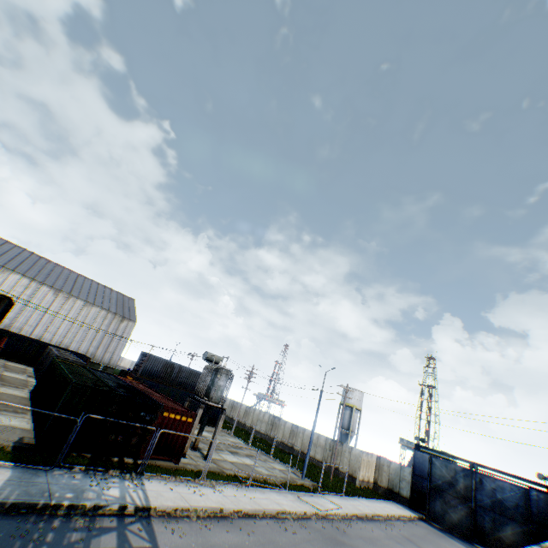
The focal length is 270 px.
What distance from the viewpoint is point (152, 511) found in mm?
11242

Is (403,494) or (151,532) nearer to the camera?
(151,532)

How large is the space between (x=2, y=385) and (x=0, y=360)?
49.8 ft

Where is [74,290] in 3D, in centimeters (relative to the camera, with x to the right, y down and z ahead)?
(-3842, 322, 5288)

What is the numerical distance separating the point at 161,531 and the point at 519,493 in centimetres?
3102

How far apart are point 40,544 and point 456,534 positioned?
3342 cm

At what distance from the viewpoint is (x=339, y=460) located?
107ft

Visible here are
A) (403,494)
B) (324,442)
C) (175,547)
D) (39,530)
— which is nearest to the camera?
(39,530)

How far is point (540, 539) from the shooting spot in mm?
22172

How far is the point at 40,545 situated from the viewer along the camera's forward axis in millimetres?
7617

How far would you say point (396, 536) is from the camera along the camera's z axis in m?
18.8

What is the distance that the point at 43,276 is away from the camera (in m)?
50.0

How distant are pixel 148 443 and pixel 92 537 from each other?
8171mm

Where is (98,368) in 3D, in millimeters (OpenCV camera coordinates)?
(-32310, 17374, 50312)

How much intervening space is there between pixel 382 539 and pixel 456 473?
1575cm

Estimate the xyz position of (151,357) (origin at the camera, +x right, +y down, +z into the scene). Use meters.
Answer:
(-15.66, 10.71, 35.16)

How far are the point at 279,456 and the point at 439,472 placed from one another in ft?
55.3

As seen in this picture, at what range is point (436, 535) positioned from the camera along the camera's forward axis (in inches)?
885

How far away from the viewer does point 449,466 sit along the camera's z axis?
2822cm

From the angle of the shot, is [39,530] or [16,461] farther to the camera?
[16,461]

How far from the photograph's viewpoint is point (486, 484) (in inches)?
1016

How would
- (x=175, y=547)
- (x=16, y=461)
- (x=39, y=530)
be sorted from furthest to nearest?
(x=16, y=461)
(x=175, y=547)
(x=39, y=530)
